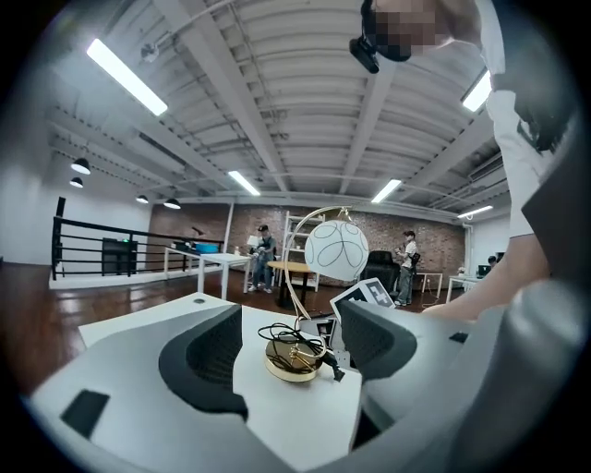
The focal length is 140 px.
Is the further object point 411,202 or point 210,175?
point 411,202

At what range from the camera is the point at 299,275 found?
400.4cm

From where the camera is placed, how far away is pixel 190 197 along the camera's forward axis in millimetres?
4660

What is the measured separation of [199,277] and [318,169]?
10.993 feet

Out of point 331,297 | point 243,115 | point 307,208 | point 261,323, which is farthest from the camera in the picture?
point 307,208

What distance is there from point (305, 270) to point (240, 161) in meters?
2.800

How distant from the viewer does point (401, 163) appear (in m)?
2.262

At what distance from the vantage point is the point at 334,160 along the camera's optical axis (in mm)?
2684

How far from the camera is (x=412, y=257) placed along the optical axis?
7.929ft

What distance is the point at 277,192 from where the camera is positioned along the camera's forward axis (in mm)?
3826

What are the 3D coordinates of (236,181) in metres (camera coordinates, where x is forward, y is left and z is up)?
(3.909, 1.671, 1.520)

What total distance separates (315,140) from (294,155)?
630 mm

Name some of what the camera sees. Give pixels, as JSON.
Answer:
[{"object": "dark cord", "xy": [282, 333]}]

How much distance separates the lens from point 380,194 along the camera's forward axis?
2.623 m

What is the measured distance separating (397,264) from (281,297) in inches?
74.17

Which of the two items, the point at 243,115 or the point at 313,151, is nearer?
the point at 243,115

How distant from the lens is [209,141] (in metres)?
2.229

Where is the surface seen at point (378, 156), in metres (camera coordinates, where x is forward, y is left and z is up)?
(2.282, -1.676, 1.475)
